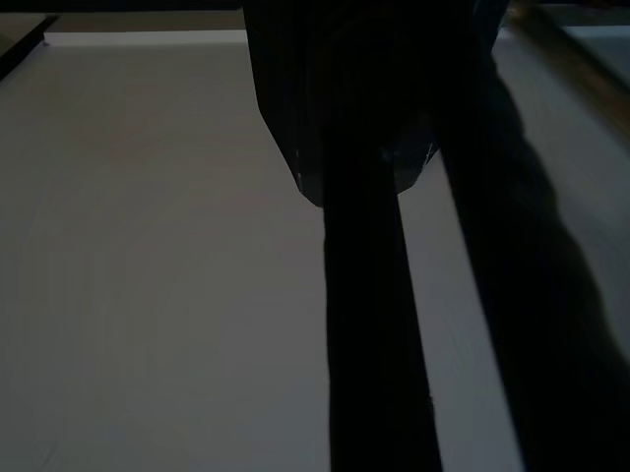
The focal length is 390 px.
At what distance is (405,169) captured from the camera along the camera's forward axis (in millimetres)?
74

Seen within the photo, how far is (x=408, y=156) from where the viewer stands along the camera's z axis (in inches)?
2.81
